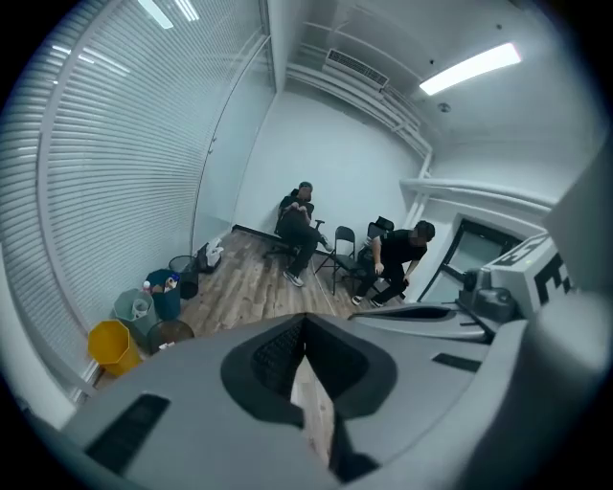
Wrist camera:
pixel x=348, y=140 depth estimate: 83.8in.
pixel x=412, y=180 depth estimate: 91.2in.
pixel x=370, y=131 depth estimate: 83.5in.
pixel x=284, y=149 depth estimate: 79.7in.
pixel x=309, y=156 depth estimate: 84.0in.
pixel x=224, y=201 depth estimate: 63.9in.
